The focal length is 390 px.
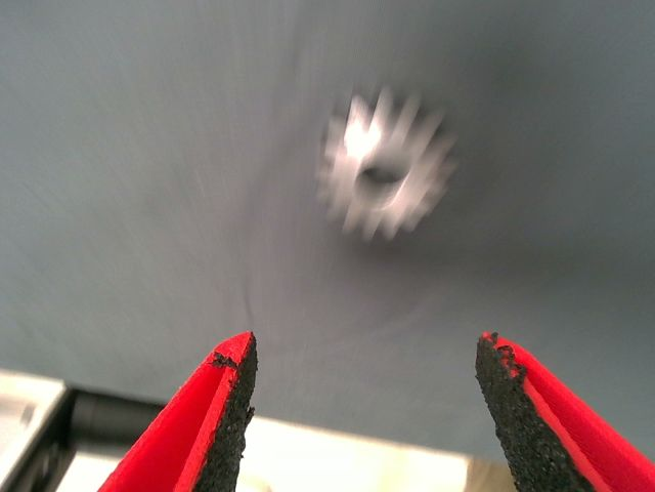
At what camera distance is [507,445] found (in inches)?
3.16

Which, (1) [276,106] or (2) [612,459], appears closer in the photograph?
(2) [612,459]

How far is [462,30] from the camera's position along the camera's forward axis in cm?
11.6

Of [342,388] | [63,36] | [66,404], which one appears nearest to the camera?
[63,36]

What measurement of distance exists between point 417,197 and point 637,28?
0.08m

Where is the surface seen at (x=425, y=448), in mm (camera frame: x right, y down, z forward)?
(57, 130, 245)

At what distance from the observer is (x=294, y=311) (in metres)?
0.19

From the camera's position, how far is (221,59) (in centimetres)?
12.5

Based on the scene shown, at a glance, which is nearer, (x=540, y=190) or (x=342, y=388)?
(x=540, y=190)

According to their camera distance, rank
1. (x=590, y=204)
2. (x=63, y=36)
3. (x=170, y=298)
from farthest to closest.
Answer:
(x=170, y=298) > (x=590, y=204) > (x=63, y=36)

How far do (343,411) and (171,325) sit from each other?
0.11m

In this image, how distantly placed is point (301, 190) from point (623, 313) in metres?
0.15

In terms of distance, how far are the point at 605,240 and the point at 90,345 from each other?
0.26 meters

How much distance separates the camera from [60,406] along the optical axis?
0.49 m

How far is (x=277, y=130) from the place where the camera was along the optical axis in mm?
137

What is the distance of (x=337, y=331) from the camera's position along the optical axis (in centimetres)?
19.3

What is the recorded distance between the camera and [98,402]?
1.591ft

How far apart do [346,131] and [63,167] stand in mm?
111

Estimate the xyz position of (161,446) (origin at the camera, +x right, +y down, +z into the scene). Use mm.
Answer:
(-27, 32, 60)

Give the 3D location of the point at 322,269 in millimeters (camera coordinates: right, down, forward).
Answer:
(-5, 13, 172)

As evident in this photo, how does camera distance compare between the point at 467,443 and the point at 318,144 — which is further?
the point at 467,443

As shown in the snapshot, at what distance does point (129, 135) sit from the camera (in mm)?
142

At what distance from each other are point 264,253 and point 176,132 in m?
0.06
